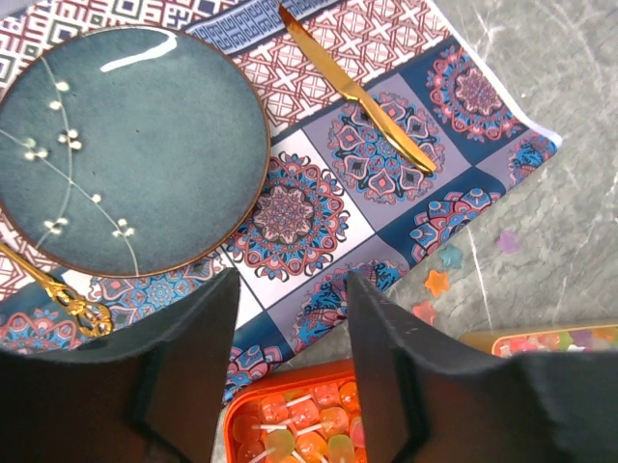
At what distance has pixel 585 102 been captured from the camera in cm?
38.6

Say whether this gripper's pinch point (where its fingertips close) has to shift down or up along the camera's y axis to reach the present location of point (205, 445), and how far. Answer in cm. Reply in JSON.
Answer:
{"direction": "down", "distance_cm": 4.1}

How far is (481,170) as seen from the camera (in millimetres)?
348

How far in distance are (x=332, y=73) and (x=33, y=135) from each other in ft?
0.847

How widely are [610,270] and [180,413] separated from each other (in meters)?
0.413

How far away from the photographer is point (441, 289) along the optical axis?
0.327 metres

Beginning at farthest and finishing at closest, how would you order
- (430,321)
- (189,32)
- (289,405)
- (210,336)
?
(189,32), (430,321), (289,405), (210,336)

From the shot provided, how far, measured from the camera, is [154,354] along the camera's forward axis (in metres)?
0.070

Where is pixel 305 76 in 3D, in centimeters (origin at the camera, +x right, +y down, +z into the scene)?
(-0.2, -14.7, 35.2)

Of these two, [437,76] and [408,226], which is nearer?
[408,226]

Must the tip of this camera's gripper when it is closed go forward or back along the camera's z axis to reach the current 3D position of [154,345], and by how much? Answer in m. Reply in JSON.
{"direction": "back", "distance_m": 0.075}

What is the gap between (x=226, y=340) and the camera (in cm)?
12.7

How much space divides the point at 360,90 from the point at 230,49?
127 mm

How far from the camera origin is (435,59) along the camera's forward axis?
0.372m

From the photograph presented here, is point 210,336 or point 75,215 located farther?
point 75,215

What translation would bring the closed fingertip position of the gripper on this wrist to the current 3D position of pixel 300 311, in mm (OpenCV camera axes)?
(0, 44, 153)

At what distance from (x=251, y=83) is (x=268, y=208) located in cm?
10.6

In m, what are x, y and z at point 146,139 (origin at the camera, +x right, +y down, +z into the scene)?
(-0.135, -0.079, 0.315)

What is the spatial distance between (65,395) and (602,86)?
515 mm

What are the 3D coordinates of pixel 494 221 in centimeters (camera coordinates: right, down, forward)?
(17.3, -1.2, 34.8)

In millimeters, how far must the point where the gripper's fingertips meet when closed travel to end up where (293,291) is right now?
166

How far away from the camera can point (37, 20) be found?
33.3 cm

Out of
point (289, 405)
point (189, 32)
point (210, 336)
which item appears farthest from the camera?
point (189, 32)

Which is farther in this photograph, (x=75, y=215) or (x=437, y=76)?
(x=437, y=76)

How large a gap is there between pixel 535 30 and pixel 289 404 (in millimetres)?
445

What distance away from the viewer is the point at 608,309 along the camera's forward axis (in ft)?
1.130

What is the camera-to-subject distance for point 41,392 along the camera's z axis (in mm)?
45
